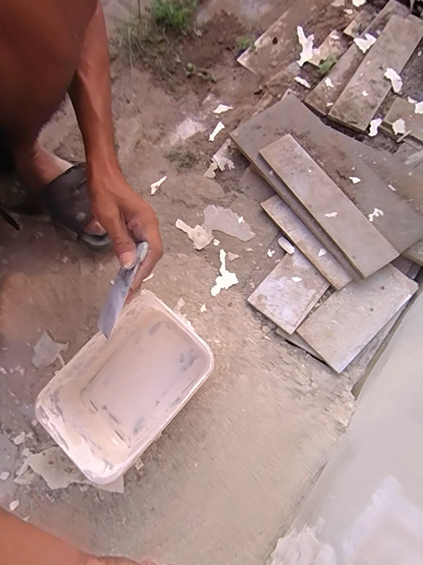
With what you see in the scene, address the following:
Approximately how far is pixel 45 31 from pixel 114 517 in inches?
20.21

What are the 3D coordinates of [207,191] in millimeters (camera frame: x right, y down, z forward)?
(-7, -171, 543)

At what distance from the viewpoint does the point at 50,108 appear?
11.65 inches

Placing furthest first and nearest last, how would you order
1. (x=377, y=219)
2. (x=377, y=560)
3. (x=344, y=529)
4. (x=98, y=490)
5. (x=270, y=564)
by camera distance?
(x=377, y=219)
(x=98, y=490)
(x=270, y=564)
(x=344, y=529)
(x=377, y=560)

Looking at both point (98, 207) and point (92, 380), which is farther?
point (92, 380)

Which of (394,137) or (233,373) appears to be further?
(394,137)

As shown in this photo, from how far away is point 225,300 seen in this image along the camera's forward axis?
0.468 meters

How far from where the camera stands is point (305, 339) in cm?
43.8

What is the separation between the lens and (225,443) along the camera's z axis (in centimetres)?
40.3

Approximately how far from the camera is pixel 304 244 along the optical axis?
0.481 m

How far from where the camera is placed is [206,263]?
494 millimetres

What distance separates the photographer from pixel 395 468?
0.921 ft

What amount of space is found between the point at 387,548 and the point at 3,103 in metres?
0.539

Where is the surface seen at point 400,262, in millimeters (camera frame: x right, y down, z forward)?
(321, -33, 487)

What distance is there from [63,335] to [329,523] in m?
0.420

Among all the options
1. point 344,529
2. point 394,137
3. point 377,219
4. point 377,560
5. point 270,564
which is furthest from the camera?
point 394,137

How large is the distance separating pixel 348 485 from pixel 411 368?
0.158m

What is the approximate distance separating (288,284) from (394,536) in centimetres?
30.9

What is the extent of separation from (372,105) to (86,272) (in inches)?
24.12

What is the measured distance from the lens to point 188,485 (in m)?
0.391

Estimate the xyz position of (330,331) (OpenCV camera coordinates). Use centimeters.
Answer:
(18.3, 7.6, 44.1)

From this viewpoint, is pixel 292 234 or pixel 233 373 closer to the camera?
pixel 233 373

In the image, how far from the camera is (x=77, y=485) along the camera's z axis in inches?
15.48
